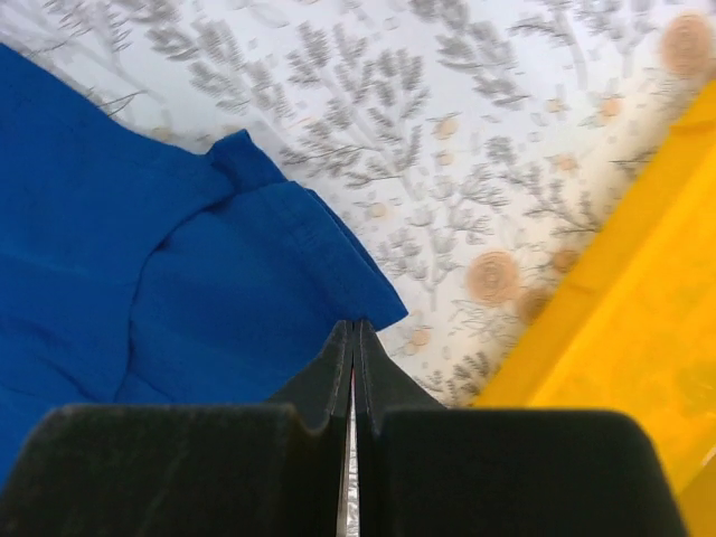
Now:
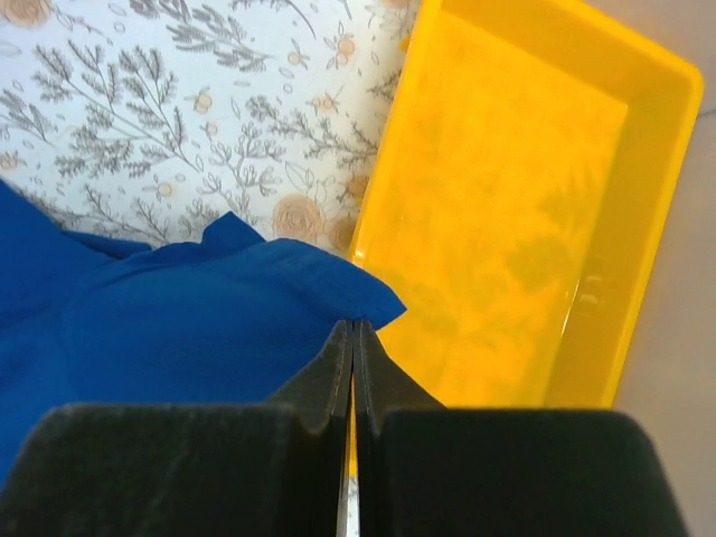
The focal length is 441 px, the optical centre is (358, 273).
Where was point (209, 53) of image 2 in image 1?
[469, 76]
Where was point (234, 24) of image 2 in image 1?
[507, 51]
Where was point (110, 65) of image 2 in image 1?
[367, 62]
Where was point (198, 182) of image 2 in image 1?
[411, 212]
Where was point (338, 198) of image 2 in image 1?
[539, 267]
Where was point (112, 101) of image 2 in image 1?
[356, 102]
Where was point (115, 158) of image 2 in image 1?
[340, 163]
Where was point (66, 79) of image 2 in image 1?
[319, 67]
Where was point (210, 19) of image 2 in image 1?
[484, 39]
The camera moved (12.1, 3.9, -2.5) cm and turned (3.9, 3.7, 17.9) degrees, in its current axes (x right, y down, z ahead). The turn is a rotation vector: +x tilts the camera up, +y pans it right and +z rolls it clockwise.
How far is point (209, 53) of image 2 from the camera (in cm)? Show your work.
In image 1: (469, 76)
Lens distortion: small
With the camera's turn undone = (469, 76) rotated by (-3.9, -3.7, -17.9) degrees = (378, 93)
Disparity in x = 378 − 209 = 169 px
Pixels from centre = 378 − 358 = 20 px
Depth = (focal length × move right − pixels from centre × move ahead) / disparity = (441 × 12.1 − 20 × (-2.5)) / 169 = (5336.1 − (-50)) / 169 = 5386.1 / 169 = 31.9 cm
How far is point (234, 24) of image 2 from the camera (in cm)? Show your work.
In image 1: (507, 51)
Lens distortion: small
With the camera's turn undone = (507, 51) rotated by (-3.9, -3.7, -17.9) degrees = (405, 61)
Disparity in x = 405 − 234 = 171 px
Pixels from centre = 405 − 358 = 47 px
Depth = (focal length × move right − pixels from centre × move ahead) / disparity = (441 × 12.1 − 47 × (-2.5)) / 171 = (5336.1 − (-117.5)) / 171 = 5453.6 / 171 = 31.9 cm
